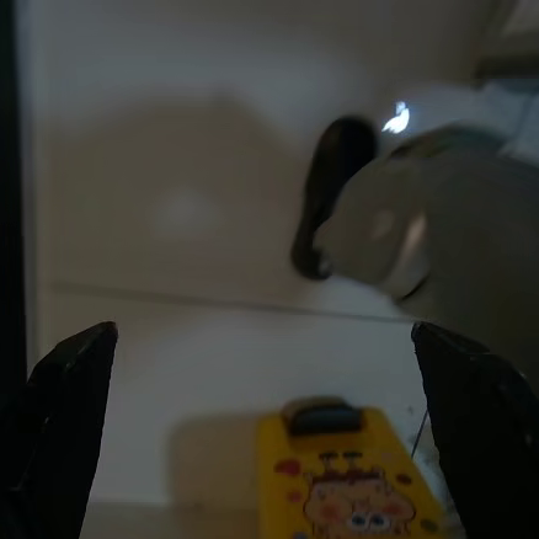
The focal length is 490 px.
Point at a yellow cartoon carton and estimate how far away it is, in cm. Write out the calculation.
Pixel: (350, 510)
Opposite edges: (260, 494), (431, 494)
Apparent span = 431 - 260 = 171 px
Real span ≈ 19.7 cm
Depth = focal length × real span / apparent span = 490 × 19.7 / 171 = 56.5 cm
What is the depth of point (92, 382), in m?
0.10
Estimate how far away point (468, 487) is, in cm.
8.6
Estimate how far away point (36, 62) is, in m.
0.52
